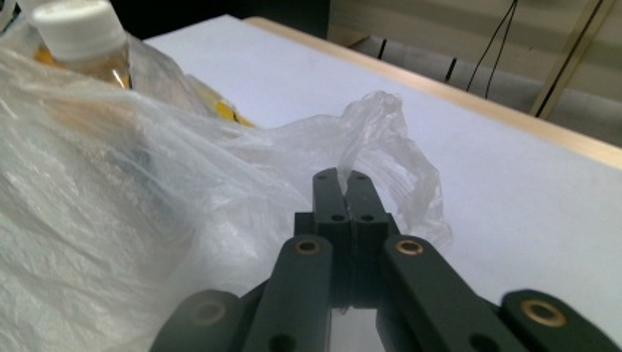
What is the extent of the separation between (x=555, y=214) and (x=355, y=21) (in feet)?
5.426

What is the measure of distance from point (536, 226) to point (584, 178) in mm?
85

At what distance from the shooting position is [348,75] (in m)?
0.428

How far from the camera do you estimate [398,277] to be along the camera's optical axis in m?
0.063

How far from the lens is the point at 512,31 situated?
47.84 inches

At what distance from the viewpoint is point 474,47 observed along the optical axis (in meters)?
1.336

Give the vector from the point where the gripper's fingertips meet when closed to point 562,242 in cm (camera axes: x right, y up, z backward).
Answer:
(17.7, -4.3, -12.1)

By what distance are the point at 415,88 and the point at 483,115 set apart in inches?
4.21

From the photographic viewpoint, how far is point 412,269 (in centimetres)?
6.3

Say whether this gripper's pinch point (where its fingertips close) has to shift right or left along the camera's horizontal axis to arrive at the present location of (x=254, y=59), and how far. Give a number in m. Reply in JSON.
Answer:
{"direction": "left", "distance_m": 0.092}

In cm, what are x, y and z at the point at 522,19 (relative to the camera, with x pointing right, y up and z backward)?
(79.0, 58.0, -117.7)

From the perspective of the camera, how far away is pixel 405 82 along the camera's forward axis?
44.5 cm

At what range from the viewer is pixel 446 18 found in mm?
1354

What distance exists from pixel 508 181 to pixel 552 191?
34mm

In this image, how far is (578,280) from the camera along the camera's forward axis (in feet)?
0.696

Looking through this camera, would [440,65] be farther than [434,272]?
Yes

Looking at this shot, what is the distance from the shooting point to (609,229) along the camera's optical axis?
0.788ft

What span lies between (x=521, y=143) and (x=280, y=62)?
322 millimetres

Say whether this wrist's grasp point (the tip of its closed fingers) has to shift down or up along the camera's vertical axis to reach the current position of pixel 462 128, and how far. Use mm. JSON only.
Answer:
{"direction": "up", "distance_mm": 57}

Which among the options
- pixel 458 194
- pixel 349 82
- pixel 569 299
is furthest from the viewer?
pixel 349 82

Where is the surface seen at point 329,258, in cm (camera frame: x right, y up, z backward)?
(0.4, -1.8, -6.7)

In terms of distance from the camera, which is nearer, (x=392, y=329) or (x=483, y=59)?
(x=392, y=329)

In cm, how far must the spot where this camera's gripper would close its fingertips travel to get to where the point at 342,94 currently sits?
30.1

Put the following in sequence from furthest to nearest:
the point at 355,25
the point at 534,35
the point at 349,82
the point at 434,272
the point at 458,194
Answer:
the point at 355,25 → the point at 534,35 → the point at 349,82 → the point at 458,194 → the point at 434,272

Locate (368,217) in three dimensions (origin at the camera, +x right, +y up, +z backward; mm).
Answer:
(15, -11, -83)

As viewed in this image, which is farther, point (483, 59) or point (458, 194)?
point (483, 59)

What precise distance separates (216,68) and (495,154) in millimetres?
375
